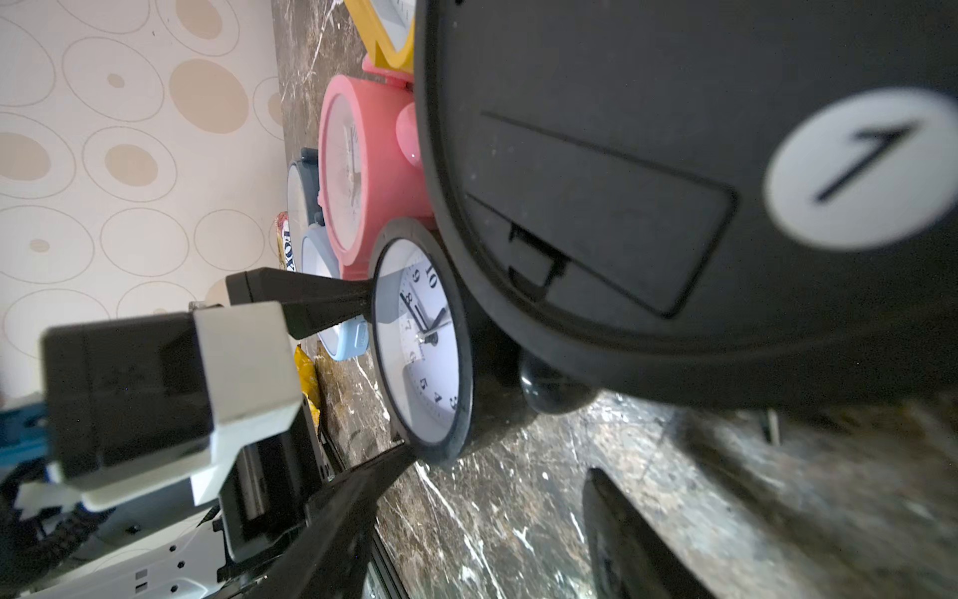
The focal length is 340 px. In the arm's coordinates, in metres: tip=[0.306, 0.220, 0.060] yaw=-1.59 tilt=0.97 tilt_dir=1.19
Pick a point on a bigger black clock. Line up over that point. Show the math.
Bigger black clock: pixel (674, 181)
Going straight down, the gripper lands at: (589, 429)
Offset right in the image ≈ 0.046 m
Offset up in the image ≈ 0.073 m
Image right, in the arm's axes = (cos(yaw), sin(yaw)) = (cos(-1.59), sin(-1.59)) = (-0.019, -1.000)
Image up, in the arm's axes = (-sin(yaw), cos(yaw)) = (1.000, -0.019)
Move = offset right × image right + offset up × image up = 0.046 × (-0.019, -1.000) + 0.073 × (1.000, -0.019) = (0.072, -0.047) m
Goal = tip + move = (0.306, 0.220) + (0.072, -0.047) = (0.378, 0.173) m
Length of the move = √(0.072² + (-0.047)²) = 0.086 m
Lined up already (within 0.02 m)? 0.086 ≥ 0.02, so no
